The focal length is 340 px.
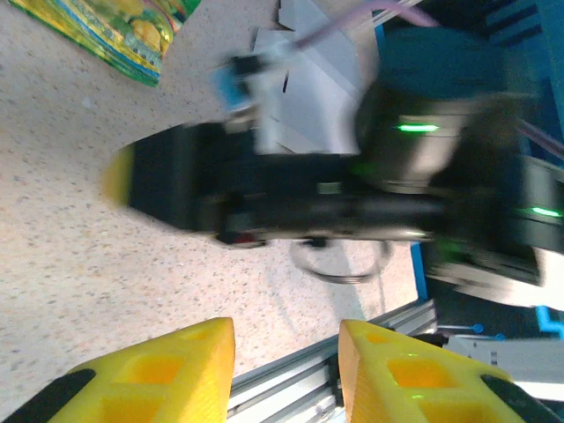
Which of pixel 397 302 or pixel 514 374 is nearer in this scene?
pixel 514 374

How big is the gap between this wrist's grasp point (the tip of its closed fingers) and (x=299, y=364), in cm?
39.4

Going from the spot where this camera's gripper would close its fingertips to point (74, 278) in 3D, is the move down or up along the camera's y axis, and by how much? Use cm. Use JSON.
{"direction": "down", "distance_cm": 2.2}

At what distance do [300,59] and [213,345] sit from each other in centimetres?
56.8

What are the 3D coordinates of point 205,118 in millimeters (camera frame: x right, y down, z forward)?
(-90, -110, 407)

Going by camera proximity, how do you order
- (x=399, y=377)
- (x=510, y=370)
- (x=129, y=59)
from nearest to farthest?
(x=399, y=377) < (x=129, y=59) < (x=510, y=370)

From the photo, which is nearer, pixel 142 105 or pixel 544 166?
pixel 544 166

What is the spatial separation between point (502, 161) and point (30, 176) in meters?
0.322

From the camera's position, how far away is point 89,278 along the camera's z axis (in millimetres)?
287

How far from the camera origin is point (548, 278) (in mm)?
179

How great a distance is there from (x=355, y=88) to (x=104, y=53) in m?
0.497

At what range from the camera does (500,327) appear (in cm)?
69.9

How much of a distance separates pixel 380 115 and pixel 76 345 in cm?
28.4

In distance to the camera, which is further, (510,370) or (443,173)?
(510,370)

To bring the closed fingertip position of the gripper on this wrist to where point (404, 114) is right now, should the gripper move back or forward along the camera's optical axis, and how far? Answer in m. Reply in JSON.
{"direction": "forward", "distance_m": 0.047}

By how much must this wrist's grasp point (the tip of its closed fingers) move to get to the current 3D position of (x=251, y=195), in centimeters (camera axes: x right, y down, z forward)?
(-1.7, -4.3, 9.1)

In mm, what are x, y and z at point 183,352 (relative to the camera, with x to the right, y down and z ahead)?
(-20, 29, 71)

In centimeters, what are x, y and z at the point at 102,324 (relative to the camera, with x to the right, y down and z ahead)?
(-15.2, 9.7, 28.9)

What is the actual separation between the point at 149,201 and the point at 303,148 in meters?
0.379

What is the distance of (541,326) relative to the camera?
2.126 ft

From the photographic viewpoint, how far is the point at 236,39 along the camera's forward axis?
46.7 cm

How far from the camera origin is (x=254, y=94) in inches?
8.77

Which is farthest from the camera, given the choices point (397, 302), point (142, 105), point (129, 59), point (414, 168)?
point (397, 302)

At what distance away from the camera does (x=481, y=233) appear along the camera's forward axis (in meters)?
0.182

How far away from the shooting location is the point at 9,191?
0.845ft

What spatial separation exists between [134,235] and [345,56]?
0.556 m

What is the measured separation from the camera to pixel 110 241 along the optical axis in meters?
0.305
